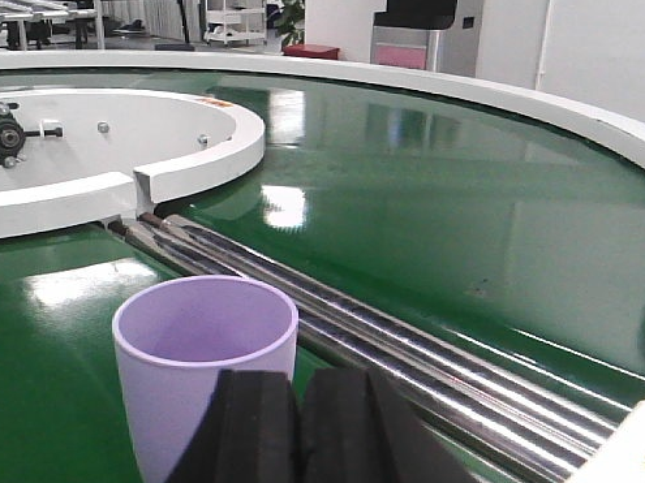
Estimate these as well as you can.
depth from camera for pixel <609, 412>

It's 38.8 centimetres away.

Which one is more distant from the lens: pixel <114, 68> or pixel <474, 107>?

Pixel <114, 68>, it's more distant.

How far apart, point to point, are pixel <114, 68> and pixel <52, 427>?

Roughly 135.3 centimetres.

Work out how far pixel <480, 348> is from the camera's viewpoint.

44.8 centimetres, roughly.

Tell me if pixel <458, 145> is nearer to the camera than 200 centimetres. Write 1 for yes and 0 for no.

1

